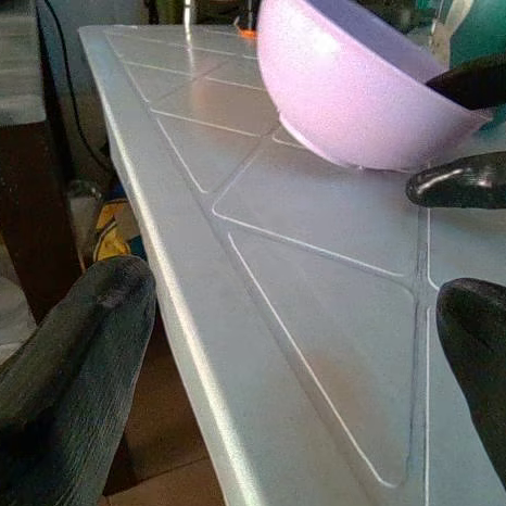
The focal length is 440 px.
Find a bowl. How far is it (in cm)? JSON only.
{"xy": [344, 76], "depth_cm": 19.3}
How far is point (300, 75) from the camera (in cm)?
20.9
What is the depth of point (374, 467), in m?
0.114
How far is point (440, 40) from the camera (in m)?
0.327
